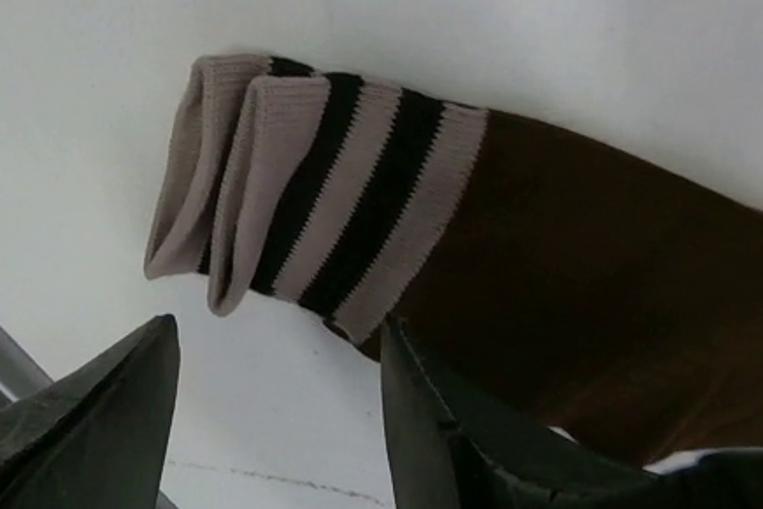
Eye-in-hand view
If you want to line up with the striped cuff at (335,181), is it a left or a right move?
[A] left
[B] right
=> [B]
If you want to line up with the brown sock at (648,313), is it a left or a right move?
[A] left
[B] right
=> [B]
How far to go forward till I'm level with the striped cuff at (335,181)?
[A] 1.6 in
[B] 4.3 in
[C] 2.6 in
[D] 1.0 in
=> [A]
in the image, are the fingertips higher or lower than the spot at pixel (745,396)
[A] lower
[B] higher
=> [B]
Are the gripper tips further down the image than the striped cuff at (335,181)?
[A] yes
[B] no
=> [A]
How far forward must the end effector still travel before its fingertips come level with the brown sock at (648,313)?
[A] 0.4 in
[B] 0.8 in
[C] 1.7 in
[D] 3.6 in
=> [B]
